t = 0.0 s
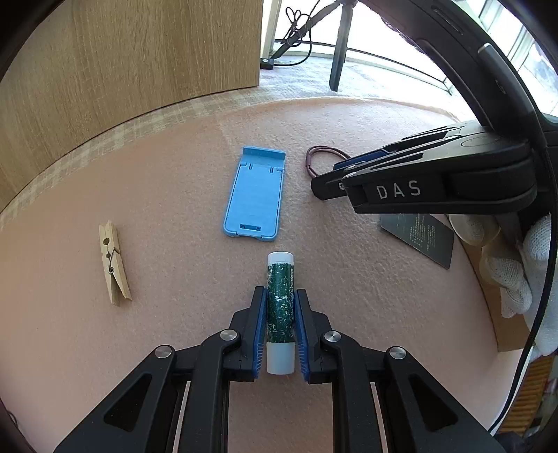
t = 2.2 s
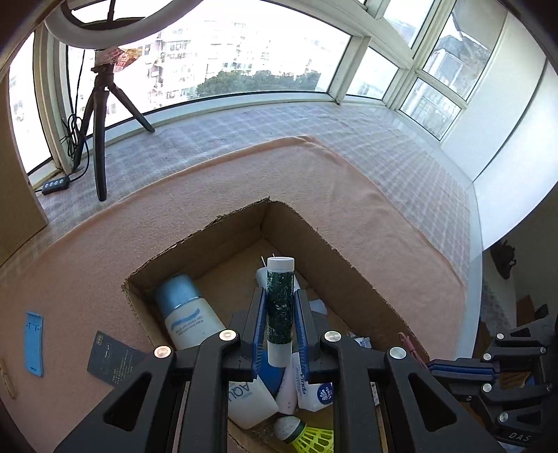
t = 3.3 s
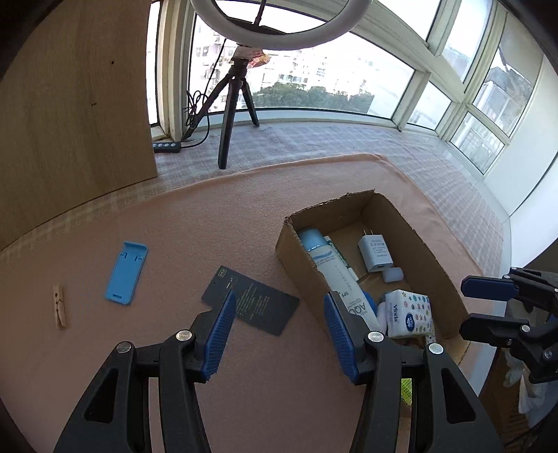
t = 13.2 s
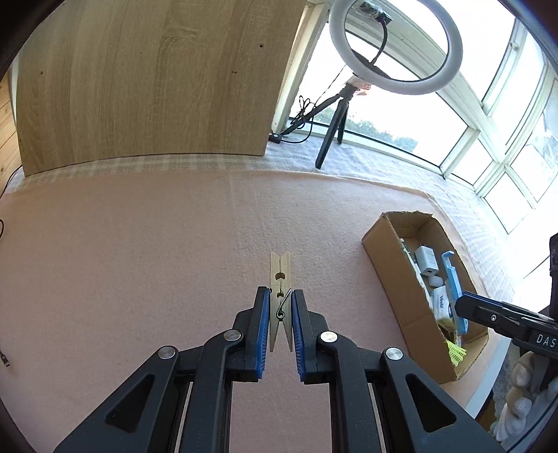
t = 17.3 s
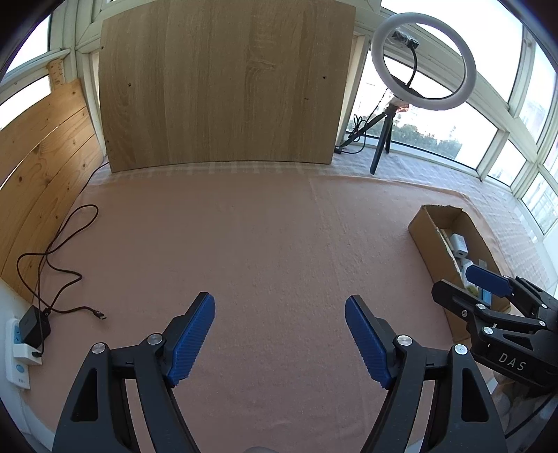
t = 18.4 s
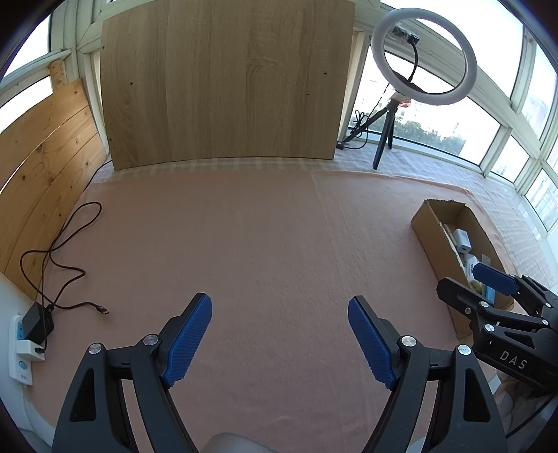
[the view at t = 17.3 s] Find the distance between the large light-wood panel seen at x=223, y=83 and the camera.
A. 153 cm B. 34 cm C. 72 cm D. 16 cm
B
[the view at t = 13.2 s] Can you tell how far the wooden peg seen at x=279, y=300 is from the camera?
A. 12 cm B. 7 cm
A
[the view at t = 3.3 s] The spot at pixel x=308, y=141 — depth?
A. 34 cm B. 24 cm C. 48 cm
C
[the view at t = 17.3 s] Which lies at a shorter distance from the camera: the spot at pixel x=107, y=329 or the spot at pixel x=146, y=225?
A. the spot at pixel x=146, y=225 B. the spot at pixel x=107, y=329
B
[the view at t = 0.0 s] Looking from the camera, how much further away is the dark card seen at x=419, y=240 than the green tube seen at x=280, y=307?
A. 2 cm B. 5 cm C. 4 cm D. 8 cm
B
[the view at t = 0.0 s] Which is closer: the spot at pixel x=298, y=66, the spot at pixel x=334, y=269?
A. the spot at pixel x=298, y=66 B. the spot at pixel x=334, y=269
B
